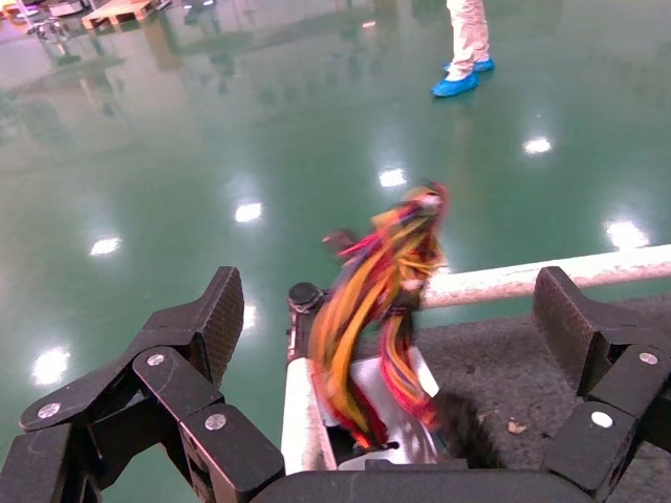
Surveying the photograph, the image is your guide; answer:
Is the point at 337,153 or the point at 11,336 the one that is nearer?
the point at 11,336

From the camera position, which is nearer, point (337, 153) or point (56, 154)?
point (337, 153)

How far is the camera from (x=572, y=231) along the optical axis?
1698 millimetres

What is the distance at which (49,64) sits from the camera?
5035 mm

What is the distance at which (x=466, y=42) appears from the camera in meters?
2.706

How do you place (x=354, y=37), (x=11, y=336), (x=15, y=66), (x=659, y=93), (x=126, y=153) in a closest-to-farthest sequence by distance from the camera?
1. (x=11, y=336)
2. (x=659, y=93)
3. (x=126, y=153)
4. (x=354, y=37)
5. (x=15, y=66)

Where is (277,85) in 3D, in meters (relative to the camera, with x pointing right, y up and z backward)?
(-0.430, 1.240, -3.439)

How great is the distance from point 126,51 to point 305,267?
430.9 centimetres

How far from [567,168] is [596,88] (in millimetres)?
919

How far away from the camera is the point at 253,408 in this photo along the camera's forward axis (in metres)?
1.359

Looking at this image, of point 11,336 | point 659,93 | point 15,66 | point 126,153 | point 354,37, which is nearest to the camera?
point 11,336

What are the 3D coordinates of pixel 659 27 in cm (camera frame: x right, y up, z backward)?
(232.4, 160.5, -314.5)

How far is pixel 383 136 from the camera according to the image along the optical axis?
8.365ft

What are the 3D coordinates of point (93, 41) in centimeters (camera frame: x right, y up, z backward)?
(-285.8, 249.3, -554.0)

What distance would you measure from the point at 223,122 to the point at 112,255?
133.2 centimetres

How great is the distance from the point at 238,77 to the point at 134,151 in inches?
47.29

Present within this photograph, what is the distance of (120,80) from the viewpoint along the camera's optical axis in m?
4.186

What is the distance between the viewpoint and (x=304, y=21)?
4.754m

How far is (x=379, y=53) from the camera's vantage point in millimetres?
3612

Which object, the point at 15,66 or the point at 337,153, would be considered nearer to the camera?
the point at 337,153

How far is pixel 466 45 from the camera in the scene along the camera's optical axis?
2.716m

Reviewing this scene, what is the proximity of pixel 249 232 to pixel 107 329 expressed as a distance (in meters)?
0.680

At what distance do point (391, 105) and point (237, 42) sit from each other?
2.417 metres
